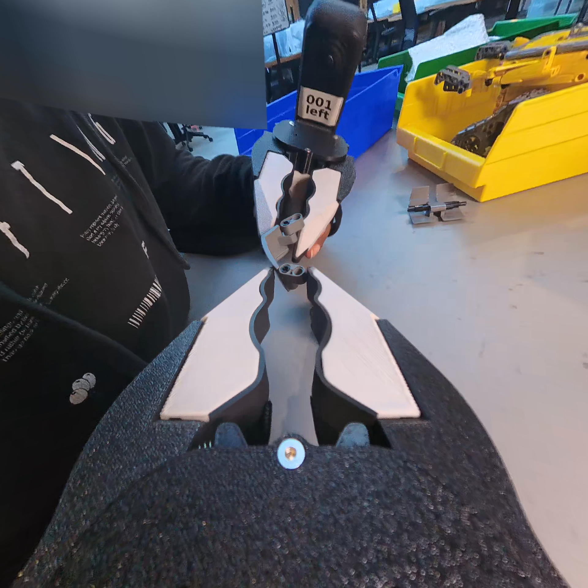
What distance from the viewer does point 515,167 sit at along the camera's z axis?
0.879 ft

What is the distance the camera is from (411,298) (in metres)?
0.23

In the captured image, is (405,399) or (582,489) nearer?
(405,399)

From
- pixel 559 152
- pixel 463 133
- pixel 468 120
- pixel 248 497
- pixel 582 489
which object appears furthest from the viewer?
pixel 468 120

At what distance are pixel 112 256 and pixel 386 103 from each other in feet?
1.82

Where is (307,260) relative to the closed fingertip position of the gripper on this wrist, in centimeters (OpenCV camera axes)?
(1.7, -2.7, 14.9)

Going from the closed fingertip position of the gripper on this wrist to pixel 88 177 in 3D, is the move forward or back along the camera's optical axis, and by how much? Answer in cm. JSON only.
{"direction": "forward", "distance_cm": 2.9}

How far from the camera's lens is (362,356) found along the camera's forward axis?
0.08 m

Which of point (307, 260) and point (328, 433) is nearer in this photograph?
point (328, 433)

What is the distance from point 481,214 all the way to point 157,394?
0.36m

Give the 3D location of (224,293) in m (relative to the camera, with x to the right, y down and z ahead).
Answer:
(-0.083, -0.001, 0.295)

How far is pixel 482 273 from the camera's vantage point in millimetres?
229

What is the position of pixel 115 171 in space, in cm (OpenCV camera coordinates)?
(-15.9, -10.9, 21.9)

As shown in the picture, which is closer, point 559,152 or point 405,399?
point 405,399

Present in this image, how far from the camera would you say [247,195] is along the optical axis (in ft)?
1.10

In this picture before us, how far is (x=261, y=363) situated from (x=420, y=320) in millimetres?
179

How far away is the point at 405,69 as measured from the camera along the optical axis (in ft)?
2.00

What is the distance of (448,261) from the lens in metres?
0.25

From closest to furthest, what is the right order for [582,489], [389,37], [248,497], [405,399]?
1. [248,497]
2. [405,399]
3. [582,489]
4. [389,37]

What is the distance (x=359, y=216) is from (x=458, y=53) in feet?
1.32

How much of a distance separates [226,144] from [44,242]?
4139mm

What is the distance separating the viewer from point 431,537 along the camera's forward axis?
0.04 m

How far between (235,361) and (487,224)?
319 mm

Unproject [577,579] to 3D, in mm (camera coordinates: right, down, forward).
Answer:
(123, 124, 107)

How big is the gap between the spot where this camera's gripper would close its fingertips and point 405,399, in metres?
0.10

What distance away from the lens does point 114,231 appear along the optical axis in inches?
7.34

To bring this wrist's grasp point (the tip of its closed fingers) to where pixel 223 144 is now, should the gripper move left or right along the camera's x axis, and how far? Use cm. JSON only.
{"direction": "left", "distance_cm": 103.9}
